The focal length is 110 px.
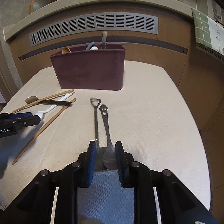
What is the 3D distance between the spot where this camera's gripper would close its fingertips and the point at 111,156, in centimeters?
2.7

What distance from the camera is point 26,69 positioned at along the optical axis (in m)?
0.447

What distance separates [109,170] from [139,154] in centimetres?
5.1

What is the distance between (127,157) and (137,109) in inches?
5.42

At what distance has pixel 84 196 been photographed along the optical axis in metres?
0.103

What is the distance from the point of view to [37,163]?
128 mm

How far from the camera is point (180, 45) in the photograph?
311mm

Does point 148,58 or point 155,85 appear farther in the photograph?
point 148,58

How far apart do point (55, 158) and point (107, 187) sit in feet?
0.298

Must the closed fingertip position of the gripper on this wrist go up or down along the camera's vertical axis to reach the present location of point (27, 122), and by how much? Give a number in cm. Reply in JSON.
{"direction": "up", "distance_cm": 2.5}

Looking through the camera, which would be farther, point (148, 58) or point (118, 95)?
point (148, 58)

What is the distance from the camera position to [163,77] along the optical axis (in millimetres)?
327

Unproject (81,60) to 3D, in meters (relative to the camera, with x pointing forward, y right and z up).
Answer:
(0.210, -0.066, 0.116)

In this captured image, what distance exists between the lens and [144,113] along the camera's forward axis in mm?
205

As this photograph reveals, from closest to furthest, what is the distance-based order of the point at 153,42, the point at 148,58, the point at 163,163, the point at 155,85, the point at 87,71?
the point at 163,163 < the point at 87,71 < the point at 155,85 < the point at 153,42 < the point at 148,58

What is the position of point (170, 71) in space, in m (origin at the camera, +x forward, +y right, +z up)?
(0.406, 0.269, 0.186)

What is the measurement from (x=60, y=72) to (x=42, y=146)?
18.5cm

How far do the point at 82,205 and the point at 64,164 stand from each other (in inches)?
2.67

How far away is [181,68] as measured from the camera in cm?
38.3

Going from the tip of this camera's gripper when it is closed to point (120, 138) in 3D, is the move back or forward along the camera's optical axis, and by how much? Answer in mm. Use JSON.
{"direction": "forward", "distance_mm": 40}

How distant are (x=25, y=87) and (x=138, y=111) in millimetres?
434

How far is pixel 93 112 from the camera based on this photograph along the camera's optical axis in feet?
0.684

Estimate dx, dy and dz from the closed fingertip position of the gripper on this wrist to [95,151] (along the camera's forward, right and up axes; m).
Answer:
(-0.021, -0.010, 0.001)

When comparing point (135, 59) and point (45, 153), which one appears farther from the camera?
point (135, 59)

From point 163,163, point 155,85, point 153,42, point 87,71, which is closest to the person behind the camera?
point 163,163

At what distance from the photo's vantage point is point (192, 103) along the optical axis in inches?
19.61

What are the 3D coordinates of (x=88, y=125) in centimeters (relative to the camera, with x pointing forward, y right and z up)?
(18.7, -4.3, -2.3)
